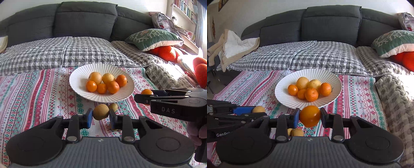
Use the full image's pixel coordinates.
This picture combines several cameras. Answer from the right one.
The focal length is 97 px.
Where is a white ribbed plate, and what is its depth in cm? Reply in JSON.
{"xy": [323, 75], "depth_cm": 35.5}
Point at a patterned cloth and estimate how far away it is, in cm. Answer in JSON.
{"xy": [362, 97], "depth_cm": 27.9}
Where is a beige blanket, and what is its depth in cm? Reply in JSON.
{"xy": [232, 45], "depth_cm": 92.7}
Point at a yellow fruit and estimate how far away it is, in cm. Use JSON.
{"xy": [258, 109], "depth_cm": 16.3}
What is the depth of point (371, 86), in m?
0.305
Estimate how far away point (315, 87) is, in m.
0.283
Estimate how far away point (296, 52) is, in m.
0.500
